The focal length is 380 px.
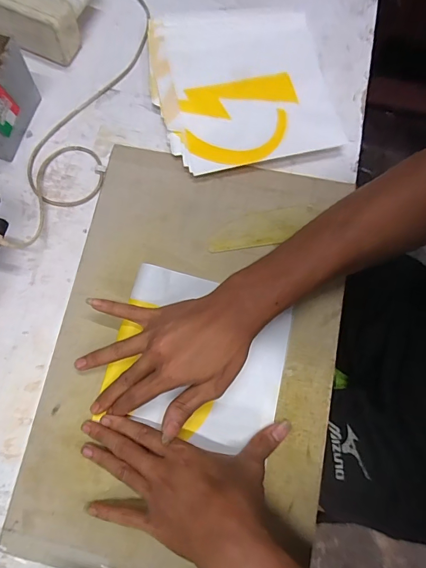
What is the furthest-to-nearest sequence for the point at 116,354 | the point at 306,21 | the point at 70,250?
the point at 306,21, the point at 70,250, the point at 116,354

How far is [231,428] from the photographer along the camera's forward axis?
14.25 inches

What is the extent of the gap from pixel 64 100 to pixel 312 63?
0.308 metres

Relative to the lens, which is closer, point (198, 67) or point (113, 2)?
point (198, 67)

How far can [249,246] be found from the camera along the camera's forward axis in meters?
0.425

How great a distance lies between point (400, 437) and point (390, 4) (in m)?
0.562

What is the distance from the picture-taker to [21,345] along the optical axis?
375mm

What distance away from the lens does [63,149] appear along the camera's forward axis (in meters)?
0.448

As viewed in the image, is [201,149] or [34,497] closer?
[34,497]

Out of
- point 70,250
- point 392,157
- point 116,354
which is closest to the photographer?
point 116,354

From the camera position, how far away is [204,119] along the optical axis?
0.455m

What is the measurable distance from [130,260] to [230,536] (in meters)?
0.274

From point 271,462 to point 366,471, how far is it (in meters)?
0.153

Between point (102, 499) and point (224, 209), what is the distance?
1.068 ft

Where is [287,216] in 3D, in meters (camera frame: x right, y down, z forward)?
(0.080, -0.072, 0.435)

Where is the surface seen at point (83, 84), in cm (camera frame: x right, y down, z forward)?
(-16.6, -25.1, 48.8)

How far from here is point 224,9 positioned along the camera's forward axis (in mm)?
513

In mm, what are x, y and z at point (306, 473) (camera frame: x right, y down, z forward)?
(87, 179, 354)

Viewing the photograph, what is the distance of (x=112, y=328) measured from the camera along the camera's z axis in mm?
384

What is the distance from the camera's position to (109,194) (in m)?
0.433

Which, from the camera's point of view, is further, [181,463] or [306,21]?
[306,21]

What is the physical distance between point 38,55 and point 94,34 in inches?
3.08

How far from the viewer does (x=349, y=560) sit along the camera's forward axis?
0.931 metres
